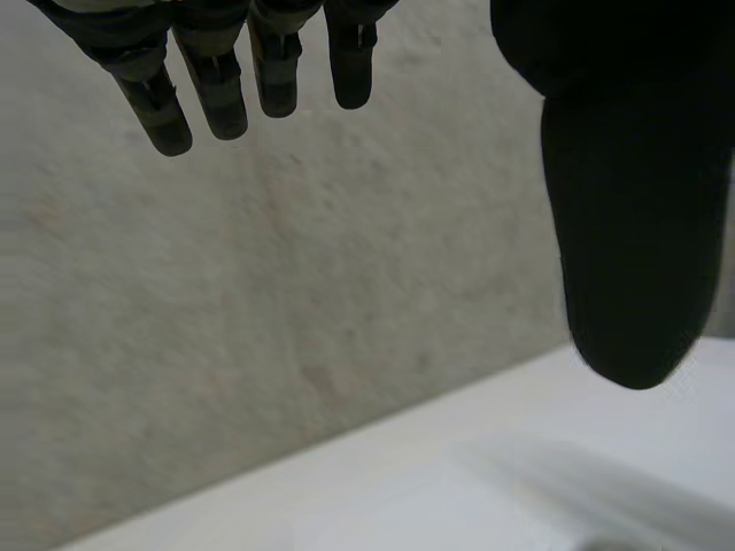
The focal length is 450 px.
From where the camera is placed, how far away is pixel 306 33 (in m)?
0.672

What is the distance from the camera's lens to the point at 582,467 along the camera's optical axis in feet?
1.560

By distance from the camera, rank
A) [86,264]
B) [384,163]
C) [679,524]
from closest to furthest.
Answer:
[679,524]
[86,264]
[384,163]

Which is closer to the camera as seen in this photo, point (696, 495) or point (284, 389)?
point (696, 495)

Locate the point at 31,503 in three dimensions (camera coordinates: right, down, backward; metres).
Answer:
(-0.407, 0.271, -0.540)

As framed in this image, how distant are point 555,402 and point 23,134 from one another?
0.770m

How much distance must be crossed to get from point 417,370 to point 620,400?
29.7cm

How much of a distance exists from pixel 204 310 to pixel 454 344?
410 mm

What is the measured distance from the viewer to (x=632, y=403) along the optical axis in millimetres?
577

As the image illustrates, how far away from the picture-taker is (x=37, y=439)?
542 mm

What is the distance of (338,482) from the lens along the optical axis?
0.558m

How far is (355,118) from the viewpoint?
2.312ft

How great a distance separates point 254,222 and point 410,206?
0.255 meters

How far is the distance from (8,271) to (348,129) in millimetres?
486

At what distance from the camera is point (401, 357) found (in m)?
0.736

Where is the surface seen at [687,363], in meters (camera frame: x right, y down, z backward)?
(0.470, 0.124, -0.658)

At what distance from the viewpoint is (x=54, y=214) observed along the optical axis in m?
0.549

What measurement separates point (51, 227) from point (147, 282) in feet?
0.417

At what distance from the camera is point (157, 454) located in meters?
0.595

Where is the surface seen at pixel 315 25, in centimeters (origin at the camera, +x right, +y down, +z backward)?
(-8.1, -38.5, -67.8)

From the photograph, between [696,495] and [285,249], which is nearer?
[696,495]

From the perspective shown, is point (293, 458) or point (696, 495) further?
point (293, 458)

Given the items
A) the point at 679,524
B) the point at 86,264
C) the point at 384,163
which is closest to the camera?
the point at 679,524
